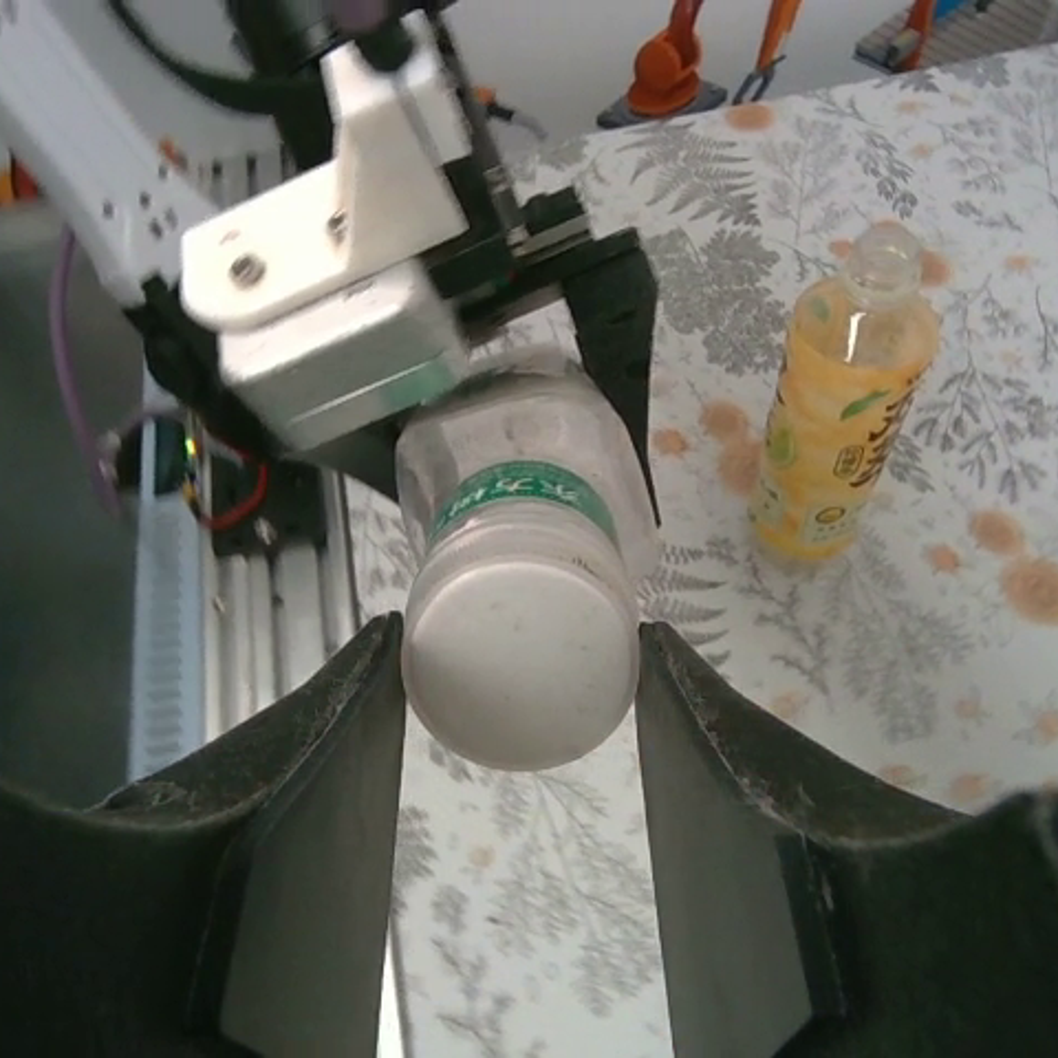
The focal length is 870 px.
Does the amber bottle at (840, 430) surpass 3 centimeters in width? Return a boolean.

true

Tell me how far into the scene the white cap at (510, 688) sits, measured from the camera. (Unit: cm) Answer in a sentence.

From the lens, the white cap at (510, 688) is about 13.8 centimeters away.

What's the depth to the amber bottle at (840, 430) in cm? Answer in a sentence.

Along the camera's viewing axis, the amber bottle at (840, 430) is 38.9 centimeters out.

